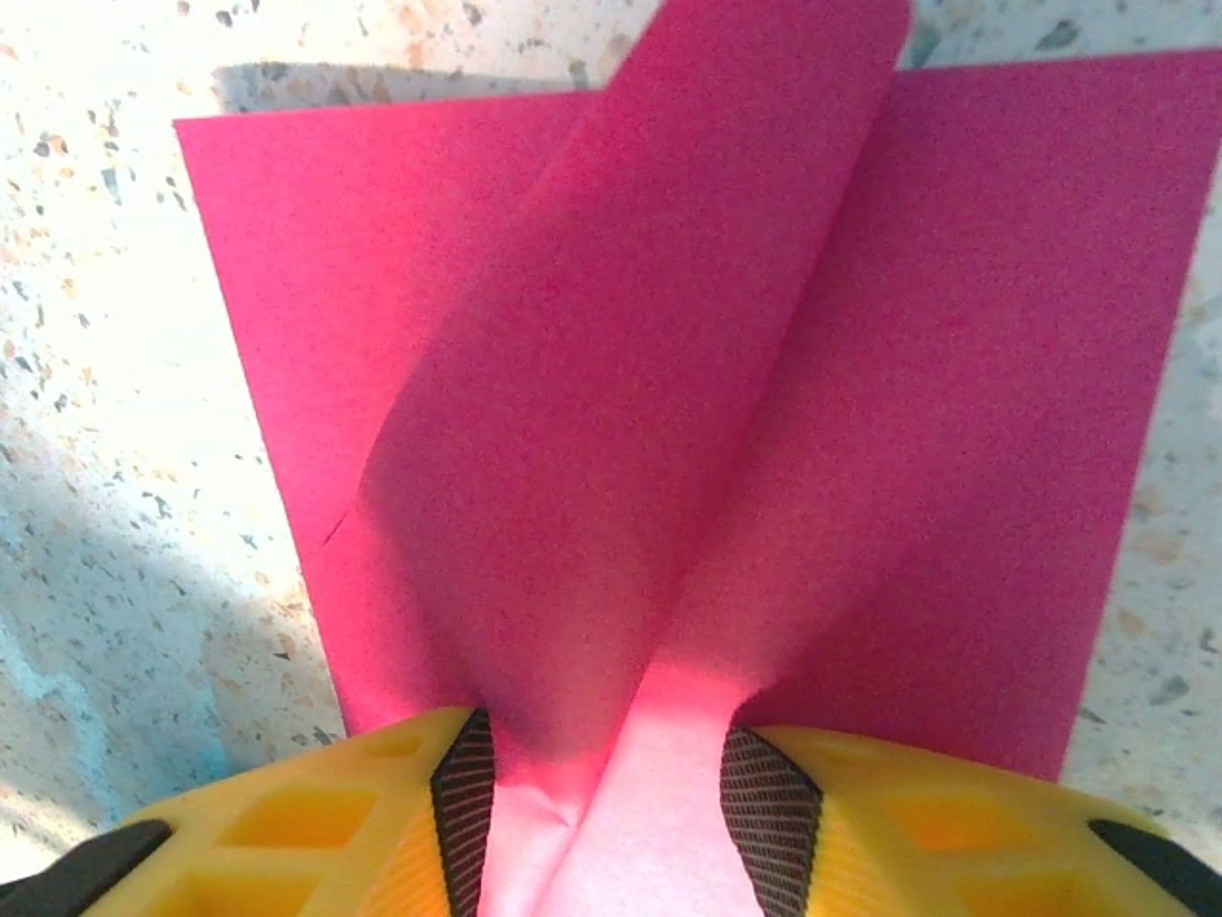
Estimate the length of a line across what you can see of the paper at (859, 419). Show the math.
True span ≈ 10.1 cm
Endpoints: (302, 559), (1165, 343)
Apparent span = √((1165 − 302)² + (559 − 343)²) = 890 px
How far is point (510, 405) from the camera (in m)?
0.079
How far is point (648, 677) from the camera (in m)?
0.090
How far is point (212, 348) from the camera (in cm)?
9.7
